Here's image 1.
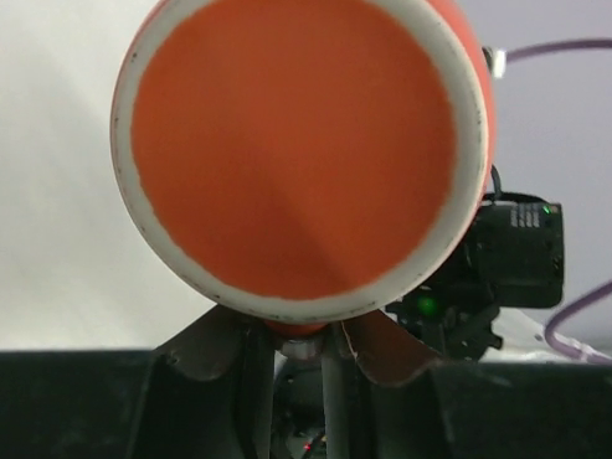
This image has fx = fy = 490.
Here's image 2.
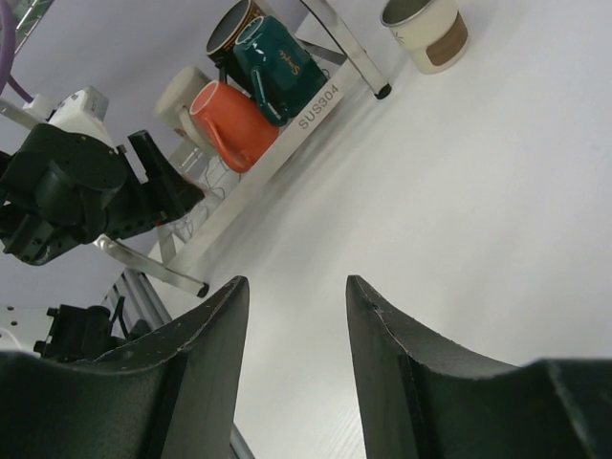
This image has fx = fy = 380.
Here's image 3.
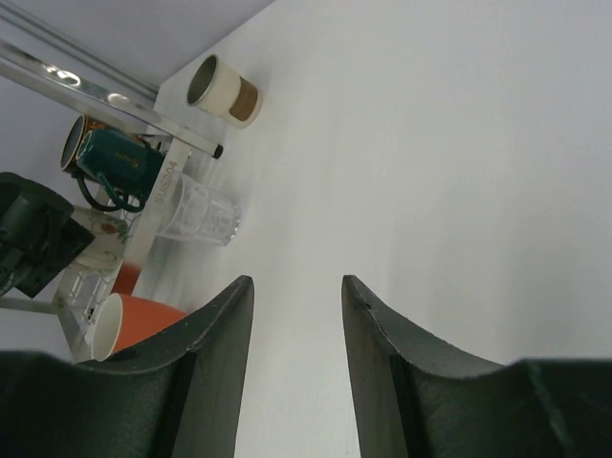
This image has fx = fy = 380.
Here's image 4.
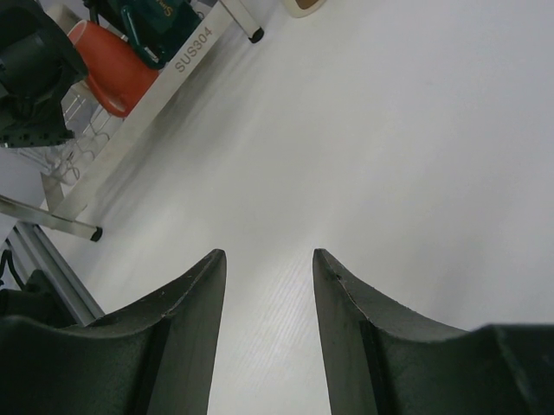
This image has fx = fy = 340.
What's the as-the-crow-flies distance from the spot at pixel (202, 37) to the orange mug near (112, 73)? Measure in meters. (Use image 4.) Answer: Around 0.12 m, point to point.
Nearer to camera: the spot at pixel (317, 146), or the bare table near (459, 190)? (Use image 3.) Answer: The bare table near (459, 190) is closest.
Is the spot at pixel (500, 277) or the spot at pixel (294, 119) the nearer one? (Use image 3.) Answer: The spot at pixel (500, 277) is closer to the camera.
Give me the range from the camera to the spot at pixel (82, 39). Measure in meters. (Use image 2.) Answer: Somewhere near 0.64 m.
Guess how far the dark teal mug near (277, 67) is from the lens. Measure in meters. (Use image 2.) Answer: Approximately 0.46 m.
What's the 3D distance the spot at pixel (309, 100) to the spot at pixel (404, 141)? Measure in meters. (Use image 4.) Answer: approx 0.12 m
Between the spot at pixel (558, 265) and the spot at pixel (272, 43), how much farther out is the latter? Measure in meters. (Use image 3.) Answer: It's 0.35 m farther away.
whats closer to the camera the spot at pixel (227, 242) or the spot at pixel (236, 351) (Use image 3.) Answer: Pretty sure it's the spot at pixel (236, 351).
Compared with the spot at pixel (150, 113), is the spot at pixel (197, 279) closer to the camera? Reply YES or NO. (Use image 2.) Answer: YES
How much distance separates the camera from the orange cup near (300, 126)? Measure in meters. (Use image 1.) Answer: Looks like 0.07 m.
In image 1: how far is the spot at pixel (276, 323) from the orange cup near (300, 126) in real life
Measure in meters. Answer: The distance is about 0.04 m.
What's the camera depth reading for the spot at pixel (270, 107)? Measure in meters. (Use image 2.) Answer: It's 0.47 m away.
